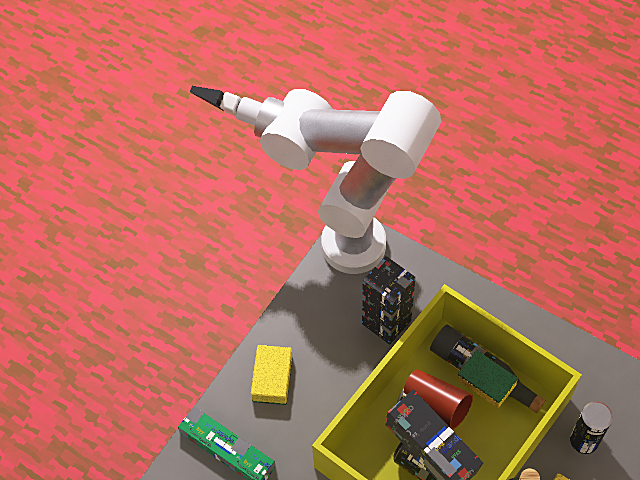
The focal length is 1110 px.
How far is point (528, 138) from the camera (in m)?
3.13
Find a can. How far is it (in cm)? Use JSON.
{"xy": [591, 427], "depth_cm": 193.1}
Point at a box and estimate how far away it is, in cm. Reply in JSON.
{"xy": [387, 299], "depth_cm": 200.8}
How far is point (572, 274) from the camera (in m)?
2.91
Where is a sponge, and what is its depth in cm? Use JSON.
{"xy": [487, 379], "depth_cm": 201.8}
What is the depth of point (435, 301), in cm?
207.2
